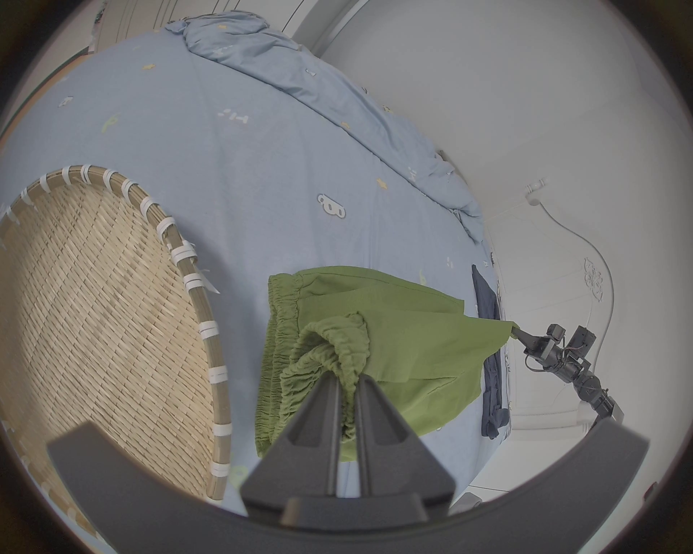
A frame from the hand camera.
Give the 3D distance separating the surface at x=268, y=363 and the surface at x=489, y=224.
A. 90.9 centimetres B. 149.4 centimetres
B.
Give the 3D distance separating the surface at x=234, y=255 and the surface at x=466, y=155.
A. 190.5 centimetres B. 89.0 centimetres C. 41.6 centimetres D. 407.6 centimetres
A.
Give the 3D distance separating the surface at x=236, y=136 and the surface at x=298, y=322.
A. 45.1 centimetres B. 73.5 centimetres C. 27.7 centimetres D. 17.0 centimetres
C.
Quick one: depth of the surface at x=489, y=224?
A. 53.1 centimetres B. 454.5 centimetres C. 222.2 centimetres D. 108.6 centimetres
D.
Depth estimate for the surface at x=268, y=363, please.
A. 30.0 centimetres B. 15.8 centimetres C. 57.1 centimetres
B.
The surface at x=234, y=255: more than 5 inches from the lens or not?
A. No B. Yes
B.
